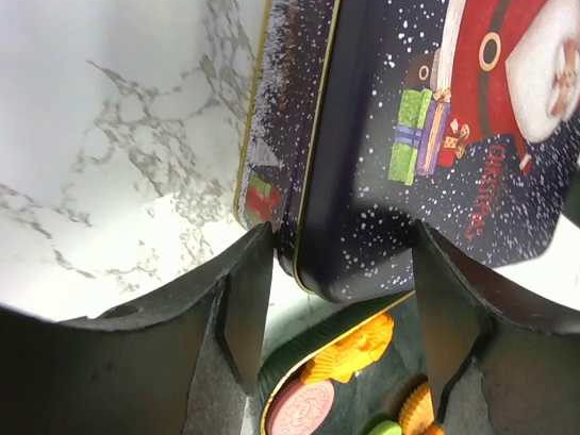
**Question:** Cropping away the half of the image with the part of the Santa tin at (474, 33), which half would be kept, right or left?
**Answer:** Left

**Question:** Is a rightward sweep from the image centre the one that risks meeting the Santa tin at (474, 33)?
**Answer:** Yes

